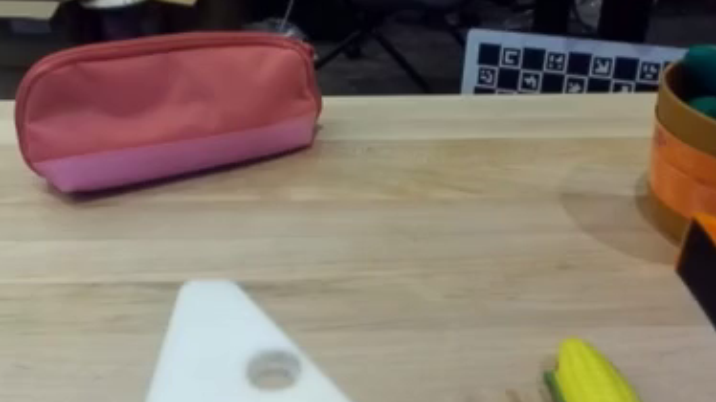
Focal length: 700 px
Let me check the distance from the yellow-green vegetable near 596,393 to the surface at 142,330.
25.4 cm
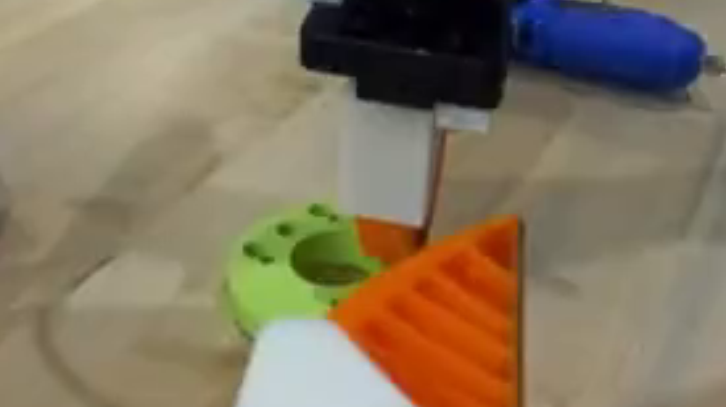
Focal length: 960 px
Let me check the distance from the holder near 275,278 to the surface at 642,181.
21.1 cm
